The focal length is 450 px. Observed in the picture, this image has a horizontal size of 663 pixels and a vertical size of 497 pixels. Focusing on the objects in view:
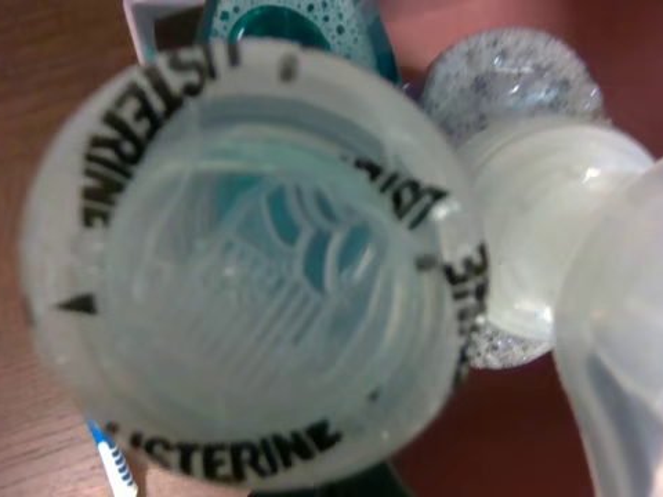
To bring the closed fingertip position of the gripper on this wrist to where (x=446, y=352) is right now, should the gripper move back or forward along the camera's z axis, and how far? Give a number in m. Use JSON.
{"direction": "back", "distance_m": 0.039}

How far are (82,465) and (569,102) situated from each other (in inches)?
10.79

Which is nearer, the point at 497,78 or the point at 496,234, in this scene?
the point at 496,234

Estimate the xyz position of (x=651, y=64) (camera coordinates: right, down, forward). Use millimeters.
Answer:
(138, -80, 190)

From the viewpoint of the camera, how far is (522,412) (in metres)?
0.22

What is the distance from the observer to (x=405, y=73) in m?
0.19

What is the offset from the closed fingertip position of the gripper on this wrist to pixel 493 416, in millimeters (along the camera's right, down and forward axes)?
(81, 50, 127)

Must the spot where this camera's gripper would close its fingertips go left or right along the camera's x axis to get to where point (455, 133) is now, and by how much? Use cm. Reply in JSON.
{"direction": "right", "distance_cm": 2.6}

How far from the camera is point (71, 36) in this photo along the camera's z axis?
188 millimetres

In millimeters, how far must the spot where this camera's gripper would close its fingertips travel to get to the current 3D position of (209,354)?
46

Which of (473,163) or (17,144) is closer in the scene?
(473,163)

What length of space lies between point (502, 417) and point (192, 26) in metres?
0.21

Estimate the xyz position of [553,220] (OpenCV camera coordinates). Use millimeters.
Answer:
(34, -4, 68)

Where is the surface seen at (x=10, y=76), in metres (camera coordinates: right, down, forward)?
(-0.137, -0.073, 0.191)

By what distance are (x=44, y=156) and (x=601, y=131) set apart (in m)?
0.21

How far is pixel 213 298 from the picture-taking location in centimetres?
5.8

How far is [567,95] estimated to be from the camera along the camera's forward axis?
0.10 meters

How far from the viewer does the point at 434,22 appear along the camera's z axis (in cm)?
18.7

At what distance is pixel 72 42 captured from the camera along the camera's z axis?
188 mm

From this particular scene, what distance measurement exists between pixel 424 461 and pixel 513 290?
0.16 meters

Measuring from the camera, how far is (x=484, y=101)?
0.311 feet

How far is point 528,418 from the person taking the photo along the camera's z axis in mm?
215

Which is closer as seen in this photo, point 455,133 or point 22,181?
point 455,133

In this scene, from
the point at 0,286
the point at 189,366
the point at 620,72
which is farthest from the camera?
the point at 0,286

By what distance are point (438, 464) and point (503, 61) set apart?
0.566 ft

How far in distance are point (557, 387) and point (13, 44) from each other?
295 millimetres

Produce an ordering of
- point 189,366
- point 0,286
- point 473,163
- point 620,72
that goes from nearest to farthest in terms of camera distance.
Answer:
point 189,366, point 473,163, point 620,72, point 0,286
